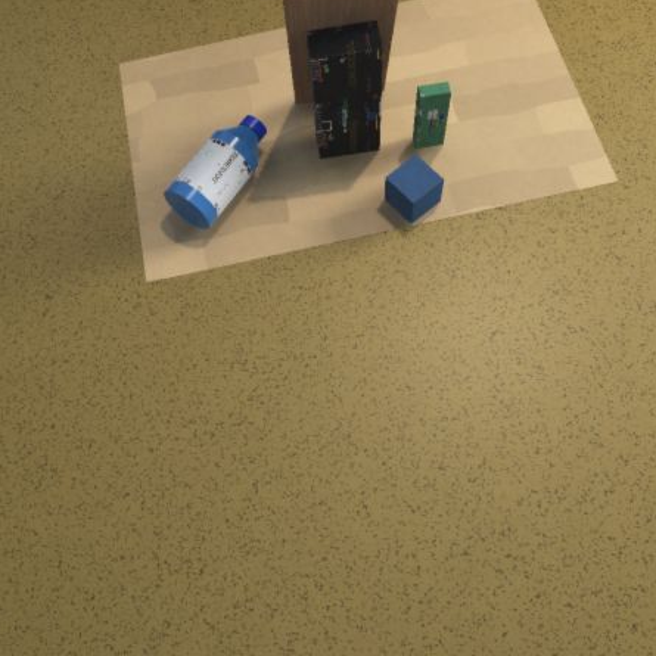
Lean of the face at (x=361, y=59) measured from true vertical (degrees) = 1
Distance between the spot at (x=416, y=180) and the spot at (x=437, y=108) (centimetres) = 7.9
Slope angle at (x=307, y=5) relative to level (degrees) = 74
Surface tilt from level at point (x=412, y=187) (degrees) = 1
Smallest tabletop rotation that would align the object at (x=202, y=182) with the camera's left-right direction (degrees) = 57
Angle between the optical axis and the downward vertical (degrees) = 22
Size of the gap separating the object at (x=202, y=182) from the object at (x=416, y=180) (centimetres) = 14.1
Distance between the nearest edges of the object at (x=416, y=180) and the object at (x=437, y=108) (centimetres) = 3.7
